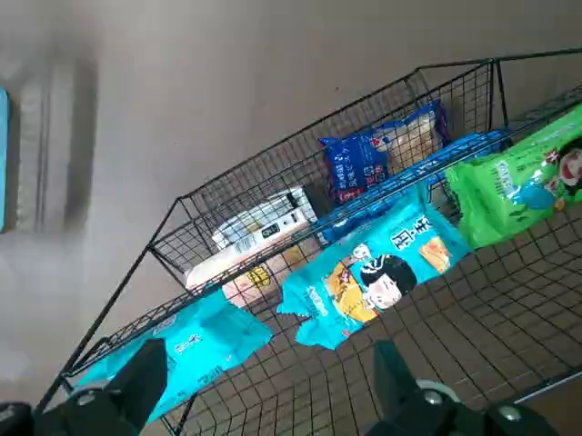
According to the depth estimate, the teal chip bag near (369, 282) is 20cm from the camera.
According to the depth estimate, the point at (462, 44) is 54cm from the camera.
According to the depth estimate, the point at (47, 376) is 63cm from the camera.
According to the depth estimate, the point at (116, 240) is 60cm from the camera.
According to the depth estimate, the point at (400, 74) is 55cm from the camera.
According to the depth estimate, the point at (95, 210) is 59cm from the camera.
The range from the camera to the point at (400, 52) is 55cm.
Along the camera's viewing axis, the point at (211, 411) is 62cm out.
